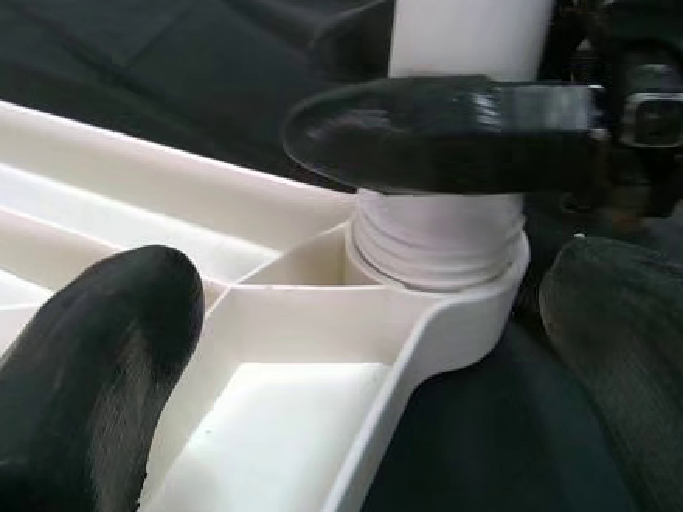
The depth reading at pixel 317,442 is fourteen centimetres.
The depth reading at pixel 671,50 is twelve centimetres.
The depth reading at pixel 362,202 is sixteen centimetres.
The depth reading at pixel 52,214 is twenty centimetres.
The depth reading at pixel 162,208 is twenty centimetres.
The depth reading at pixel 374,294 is fifteen centimetres.
